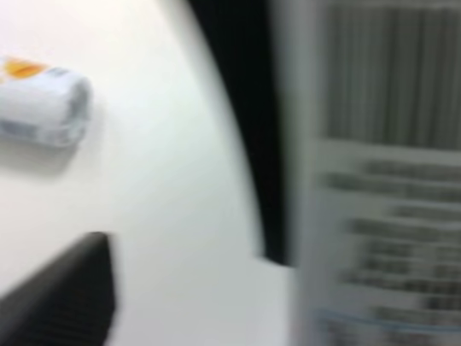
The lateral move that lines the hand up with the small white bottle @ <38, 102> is 0.14 m to the left.
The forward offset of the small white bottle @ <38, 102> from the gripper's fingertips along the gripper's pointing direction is 0.19 m.
